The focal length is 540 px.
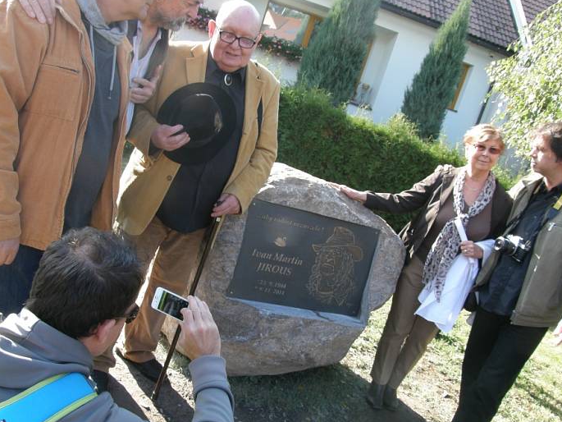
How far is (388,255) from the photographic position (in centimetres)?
396

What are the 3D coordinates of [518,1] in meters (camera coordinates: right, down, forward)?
(7.10, -6.26, 16.15)

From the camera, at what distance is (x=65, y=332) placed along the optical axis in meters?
1.45

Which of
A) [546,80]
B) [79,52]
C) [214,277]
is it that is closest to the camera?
[79,52]

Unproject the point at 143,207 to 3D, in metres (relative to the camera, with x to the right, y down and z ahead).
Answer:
(-0.76, -0.02, 2.97)

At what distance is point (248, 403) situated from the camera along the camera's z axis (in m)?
3.58

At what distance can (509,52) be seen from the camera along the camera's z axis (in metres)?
15.6

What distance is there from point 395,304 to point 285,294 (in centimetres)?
85

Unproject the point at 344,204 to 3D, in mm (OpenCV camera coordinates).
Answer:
(455, -44, 3847)

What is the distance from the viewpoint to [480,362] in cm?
350

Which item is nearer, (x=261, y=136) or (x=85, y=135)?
(x=85, y=135)

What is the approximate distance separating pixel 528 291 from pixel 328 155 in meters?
6.55

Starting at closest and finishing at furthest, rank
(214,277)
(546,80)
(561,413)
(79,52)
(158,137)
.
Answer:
(79,52) → (158,137) → (214,277) → (561,413) → (546,80)

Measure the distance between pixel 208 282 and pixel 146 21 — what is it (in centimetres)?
162

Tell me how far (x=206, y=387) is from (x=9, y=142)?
113 cm

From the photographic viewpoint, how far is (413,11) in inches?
580

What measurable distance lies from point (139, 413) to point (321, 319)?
1317 mm

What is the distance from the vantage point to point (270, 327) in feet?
11.7

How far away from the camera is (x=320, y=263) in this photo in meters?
3.81

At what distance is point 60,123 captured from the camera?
6.84 feet

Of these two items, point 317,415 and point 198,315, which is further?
point 317,415

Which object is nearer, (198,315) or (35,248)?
(198,315)

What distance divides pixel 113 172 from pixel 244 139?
0.90 m
